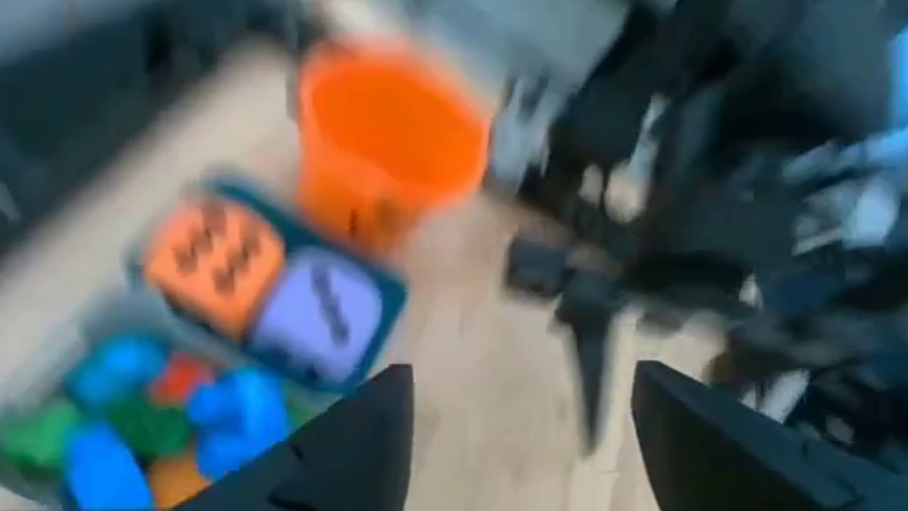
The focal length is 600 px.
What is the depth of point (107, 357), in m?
0.375
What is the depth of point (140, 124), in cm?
51.9
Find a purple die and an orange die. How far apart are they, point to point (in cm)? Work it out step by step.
Purple die: pixel (318, 318), depth ≈ 43.0 cm
Orange die: pixel (215, 247), depth ≈ 42.1 cm
Offset across the image ≈ 8.8 cm
Depth offset = 43.0 - 42.1 = 0.9 cm
Total distance = sqrt(offset across the image^2 + depth offset^2) = sqrt(8.8^2 + 0.9^2) = 8.8 cm
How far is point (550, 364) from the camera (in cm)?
61.2
